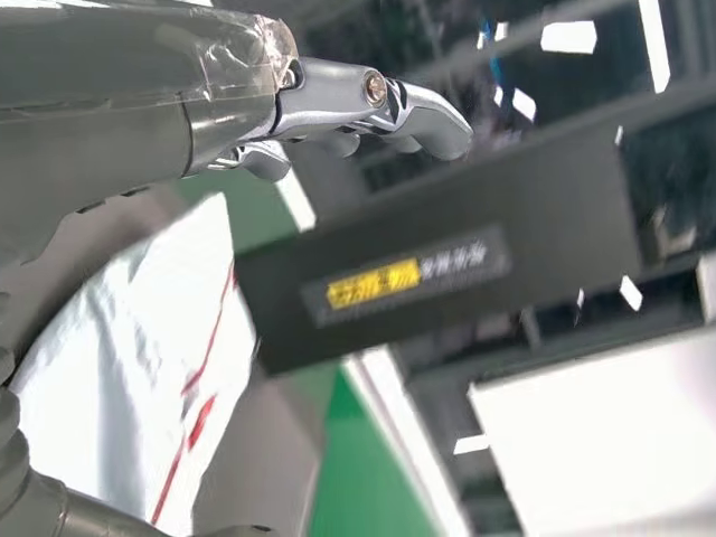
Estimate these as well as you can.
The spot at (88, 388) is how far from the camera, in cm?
28.0cm

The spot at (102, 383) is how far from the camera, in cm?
28.5cm

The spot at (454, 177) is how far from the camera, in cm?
41.5cm

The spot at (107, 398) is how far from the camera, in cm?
28.2cm

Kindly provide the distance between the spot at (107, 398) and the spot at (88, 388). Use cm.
1.3cm

